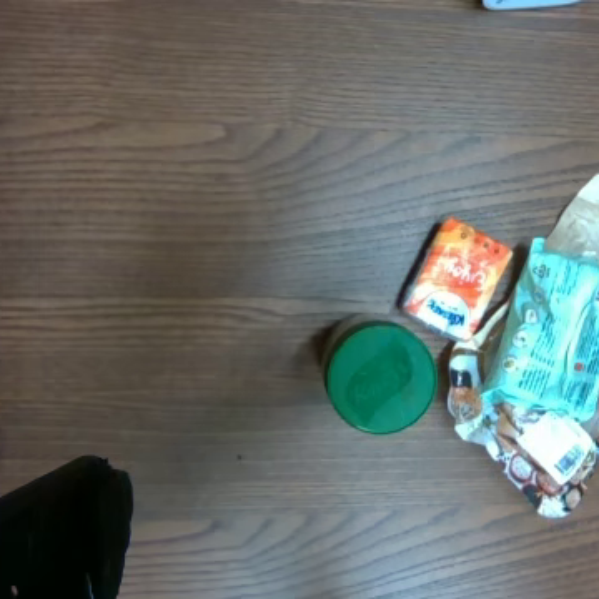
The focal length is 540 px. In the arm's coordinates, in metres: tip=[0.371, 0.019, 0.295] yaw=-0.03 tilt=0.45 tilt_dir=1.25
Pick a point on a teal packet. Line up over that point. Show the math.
Teal packet: pixel (571, 297)
Going straight down, the gripper lands at: (316, 337)
Error right in the image ≈ 0.173 m
Error up in the image ≈ 0.032 m
Image right, in the arm's axes = (cos(yaw), sin(yaw)) = (cos(-0.03), sin(-0.03)) = (1.000, -0.030)
Image up, in the arm's axes = (-sin(yaw), cos(yaw)) = (0.030, 1.000)
Move = error right × image right + error up × image up = 0.173 × (1.000, -0.030) + 0.032 × (0.030, 1.000) = (0.174, 0.027) m
Goal = tip + move = (0.371, 0.019) + (0.174, 0.027) = (0.545, 0.046) m
Distance to move = √(0.174² + 0.027²) = 0.176 m
Lined up already (within 0.02 m)? 0.176 ≥ 0.02, so no
